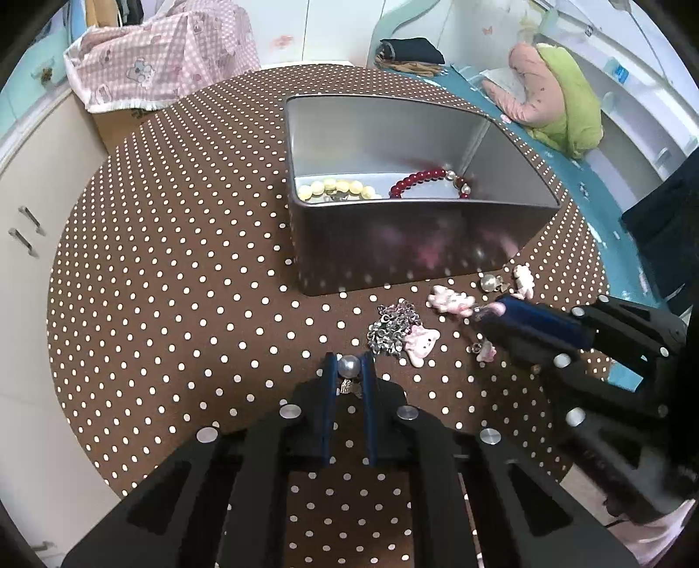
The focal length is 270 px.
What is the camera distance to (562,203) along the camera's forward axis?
0.23 metres

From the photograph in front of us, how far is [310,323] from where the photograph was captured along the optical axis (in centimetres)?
14.0

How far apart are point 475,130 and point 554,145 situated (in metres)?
1.41

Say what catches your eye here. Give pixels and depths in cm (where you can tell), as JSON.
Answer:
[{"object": "dotted worktop", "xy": [174, 271], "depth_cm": 14.1}, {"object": "silver chain", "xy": [391, 325]}, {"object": "pink checked cloth", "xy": [161, 57]}, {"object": "pink bunny charm", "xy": [421, 343], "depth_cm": 13.6}, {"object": "metal box", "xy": [393, 258], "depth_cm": 12.8}, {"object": "pearl charm", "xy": [349, 366], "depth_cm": 12.4}]

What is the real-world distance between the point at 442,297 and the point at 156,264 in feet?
0.59

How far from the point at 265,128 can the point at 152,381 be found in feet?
0.75

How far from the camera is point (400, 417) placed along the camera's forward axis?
0.08 meters

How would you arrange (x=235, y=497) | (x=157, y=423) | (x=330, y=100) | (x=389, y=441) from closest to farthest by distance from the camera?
(x=235, y=497) → (x=389, y=441) → (x=157, y=423) → (x=330, y=100)

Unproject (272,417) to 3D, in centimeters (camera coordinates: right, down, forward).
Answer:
(-2.4, 3.9, 7.6)

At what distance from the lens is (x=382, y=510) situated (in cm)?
10.1

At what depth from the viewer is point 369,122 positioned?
15.1 centimetres

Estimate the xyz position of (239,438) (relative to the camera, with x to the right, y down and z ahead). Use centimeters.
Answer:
(-3.5, 4.5, 7.0)

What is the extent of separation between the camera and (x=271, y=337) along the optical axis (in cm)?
13.4

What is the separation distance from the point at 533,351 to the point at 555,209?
0.08 meters

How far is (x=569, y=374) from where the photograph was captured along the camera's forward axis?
8.0 cm

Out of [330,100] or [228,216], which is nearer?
[330,100]

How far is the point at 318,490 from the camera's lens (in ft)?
0.34

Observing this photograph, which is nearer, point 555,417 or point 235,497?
point 235,497
